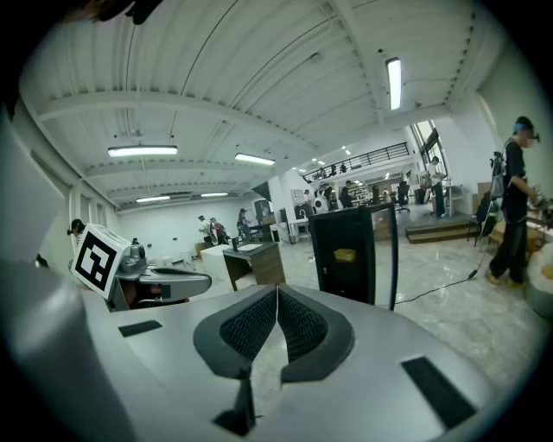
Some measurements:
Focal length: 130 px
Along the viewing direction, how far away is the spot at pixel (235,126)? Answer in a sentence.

The camera depth at the spot at pixel (235,126) is 2.08 m.

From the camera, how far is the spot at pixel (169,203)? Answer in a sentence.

The spot at pixel (169,203) lies at roughly 4.41 m from the camera.

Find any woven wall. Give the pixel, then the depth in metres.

I can't spot any woven wall.

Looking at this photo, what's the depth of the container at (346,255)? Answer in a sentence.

By my estimate, the container at (346,255) is 0.90 m from the camera.

